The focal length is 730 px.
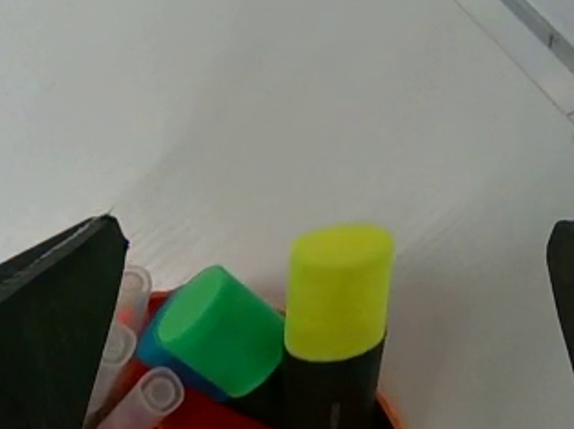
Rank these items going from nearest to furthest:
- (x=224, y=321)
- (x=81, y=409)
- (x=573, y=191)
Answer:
(x=81, y=409) → (x=224, y=321) → (x=573, y=191)

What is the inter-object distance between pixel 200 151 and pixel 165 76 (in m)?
0.040

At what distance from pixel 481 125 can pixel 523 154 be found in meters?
0.022

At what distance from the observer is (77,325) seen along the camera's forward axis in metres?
0.132

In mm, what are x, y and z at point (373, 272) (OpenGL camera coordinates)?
(21, -13, -175)

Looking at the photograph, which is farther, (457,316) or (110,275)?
(457,316)

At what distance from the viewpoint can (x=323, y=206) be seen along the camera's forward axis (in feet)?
1.040

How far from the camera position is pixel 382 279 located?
179mm

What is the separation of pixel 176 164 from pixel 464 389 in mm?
157

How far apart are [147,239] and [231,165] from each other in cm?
4.9

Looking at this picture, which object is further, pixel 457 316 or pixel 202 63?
pixel 202 63

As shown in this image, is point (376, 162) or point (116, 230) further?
point (376, 162)

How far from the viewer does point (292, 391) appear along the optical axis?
198 millimetres

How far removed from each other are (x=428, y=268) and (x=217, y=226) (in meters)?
0.093

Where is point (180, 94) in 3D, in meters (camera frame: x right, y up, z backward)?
(-0.048, 0.055, -0.330)

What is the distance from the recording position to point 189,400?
0.726ft

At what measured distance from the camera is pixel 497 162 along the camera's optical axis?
309mm

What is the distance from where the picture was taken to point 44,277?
11.6 cm

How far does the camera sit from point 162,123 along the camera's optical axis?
1.083ft

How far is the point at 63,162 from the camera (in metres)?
0.334

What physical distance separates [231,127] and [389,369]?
0.125 m

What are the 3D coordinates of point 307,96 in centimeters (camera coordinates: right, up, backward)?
(0.9, 5.3, -32.3)

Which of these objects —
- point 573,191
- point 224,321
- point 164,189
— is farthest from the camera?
point 164,189
